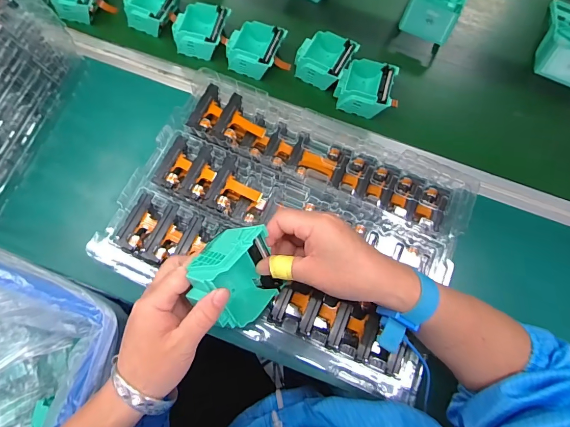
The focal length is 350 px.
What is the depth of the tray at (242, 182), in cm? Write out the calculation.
Opposite edges: (89, 238), (421, 373)
True span ≈ 42.9 cm
Apparent span = √((421 - 89)² + (373 - 238)²) = 358 px
Depth = focal length · true span / apparent span = 350 · 42.9 / 358 = 41.9 cm
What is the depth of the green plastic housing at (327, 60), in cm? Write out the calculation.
Opposite edges: (337, 35), (305, 83)
True span ≈ 8.9 cm
Apparent span = √((337 - 305)² + (83 - 35)²) = 58 px
Depth = focal length · true span / apparent span = 350 · 8.9 / 58 = 53.7 cm
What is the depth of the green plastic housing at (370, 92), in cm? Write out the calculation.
Opposite edges: (334, 89), (392, 101)
True span ≈ 8.8 cm
Apparent span = √((392 - 334)² + (101 - 89)²) = 59 px
Depth = focal length · true span / apparent span = 350 · 8.8 / 59 = 52.2 cm
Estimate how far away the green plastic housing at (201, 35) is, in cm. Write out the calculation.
Opposite edges: (207, 3), (187, 56)
True span ≈ 8.8 cm
Apparent span = √((207 - 187)² + (56 - 3)²) = 57 px
Depth = focal length · true span / apparent span = 350 · 8.8 / 57 = 54.0 cm
